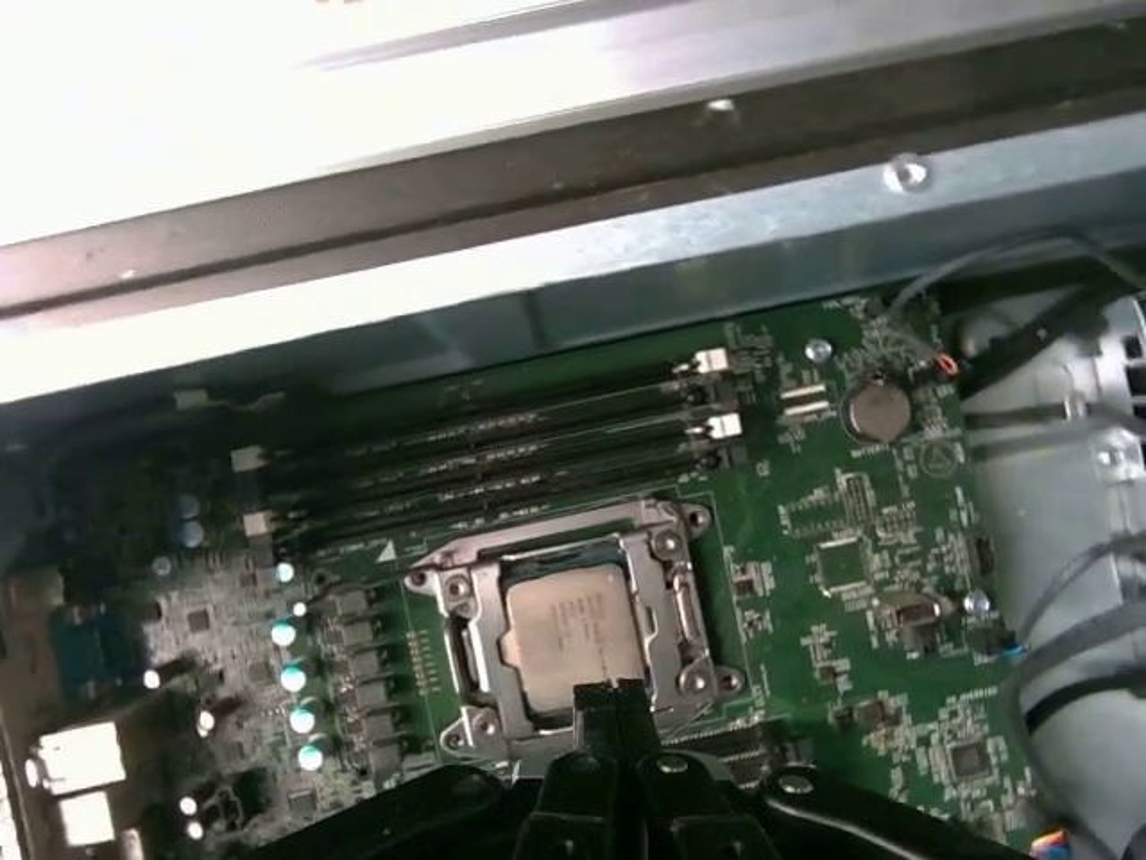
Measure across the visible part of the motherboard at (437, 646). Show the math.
True size ≈ 30.1 cm
Edges: (73, 701), (990, 563)
Apparent size = √((990 − 73)² + (701 − 563)²) = 927 px
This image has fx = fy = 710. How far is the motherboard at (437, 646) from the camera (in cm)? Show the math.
Distance = focal length × true size / apparent size = 710 × 30.1 / 927 = 23.1 cm
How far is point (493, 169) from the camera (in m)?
0.085
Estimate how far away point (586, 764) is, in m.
0.110
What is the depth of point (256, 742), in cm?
23.5
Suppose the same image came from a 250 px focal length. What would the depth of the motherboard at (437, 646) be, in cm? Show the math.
Distance = focal length × true size / apparent size = 250 × 30.1 / 927 = 8.1 cm
